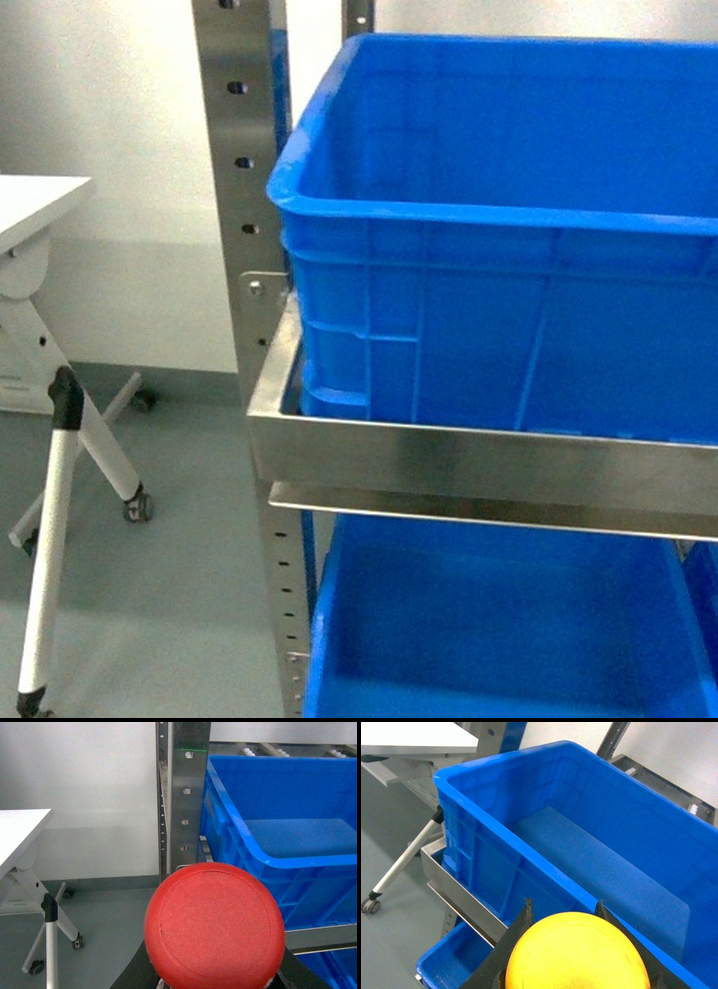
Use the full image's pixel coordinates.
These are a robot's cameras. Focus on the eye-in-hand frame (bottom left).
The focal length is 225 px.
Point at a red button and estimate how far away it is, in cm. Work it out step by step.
Position in the image: (215, 928)
Edge pixels: (144, 925), (283, 925)
Span in the image = 283 − 144 = 139 px
Physical span ≈ 3.7 cm
Depth = focal length × physical span / span in the image = 225 × 3.7 / 139 = 6.0 cm
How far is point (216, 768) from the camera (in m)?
0.47
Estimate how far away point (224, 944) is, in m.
0.06
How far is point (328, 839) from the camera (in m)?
0.56
